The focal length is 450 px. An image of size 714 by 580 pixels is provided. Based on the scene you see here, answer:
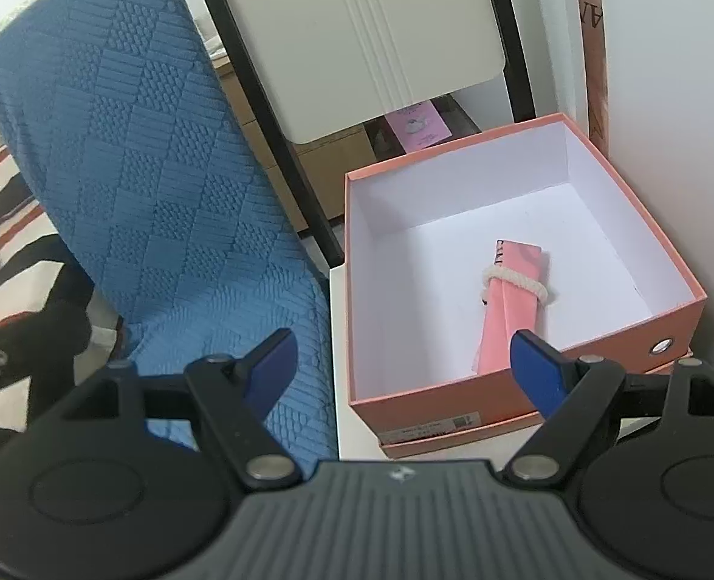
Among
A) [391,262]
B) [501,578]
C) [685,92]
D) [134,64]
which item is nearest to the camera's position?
[501,578]

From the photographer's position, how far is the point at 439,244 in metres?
0.57

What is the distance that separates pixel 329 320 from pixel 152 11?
0.43m

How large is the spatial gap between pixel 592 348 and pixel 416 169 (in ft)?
1.08

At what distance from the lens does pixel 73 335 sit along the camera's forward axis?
0.783 ft

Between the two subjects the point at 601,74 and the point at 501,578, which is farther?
the point at 601,74

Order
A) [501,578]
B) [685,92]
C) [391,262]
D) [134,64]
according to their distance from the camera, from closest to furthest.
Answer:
[501,578]
[685,92]
[134,64]
[391,262]

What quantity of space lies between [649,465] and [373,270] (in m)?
0.50

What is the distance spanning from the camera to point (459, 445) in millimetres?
399

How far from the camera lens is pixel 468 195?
575mm

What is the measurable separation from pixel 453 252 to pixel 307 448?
0.965 feet

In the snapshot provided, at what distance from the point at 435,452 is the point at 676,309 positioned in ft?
0.81

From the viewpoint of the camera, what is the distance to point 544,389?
0.10 m

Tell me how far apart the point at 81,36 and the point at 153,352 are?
1.494ft

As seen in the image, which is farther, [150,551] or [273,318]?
[273,318]

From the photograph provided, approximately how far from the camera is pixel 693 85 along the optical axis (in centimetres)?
28.5

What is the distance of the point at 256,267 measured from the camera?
0.63 metres

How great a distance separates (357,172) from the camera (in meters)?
0.55

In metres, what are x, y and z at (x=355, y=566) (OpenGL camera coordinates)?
(-0.001, -0.031, -0.043)

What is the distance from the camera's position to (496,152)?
1.742 feet

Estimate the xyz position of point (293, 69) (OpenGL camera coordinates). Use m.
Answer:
(-0.076, 0.243, -0.457)

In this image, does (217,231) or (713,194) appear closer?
(713,194)

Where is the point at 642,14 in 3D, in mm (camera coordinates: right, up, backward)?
(267, 254, -303)
